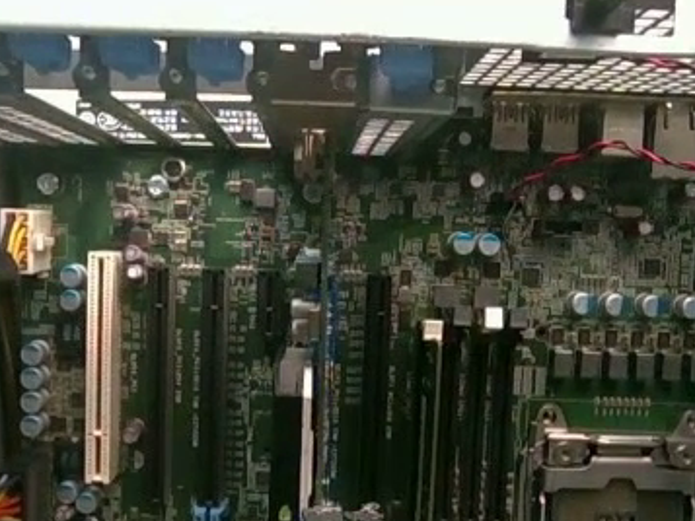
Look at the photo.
The spot at pixel column 150, row 69 has a depth from the camera of 0.173 metres.
Seen from the camera, the spot at pixel column 664, row 302 lies at a depth of 0.295 metres.
Along the viewing axis, the spot at pixel column 174, row 508 lies beyond the spot at pixel column 586, row 53 by 0.142 metres.
In camera coordinates, the spot at pixel column 117, row 76 has a depth of 0.178 metres.
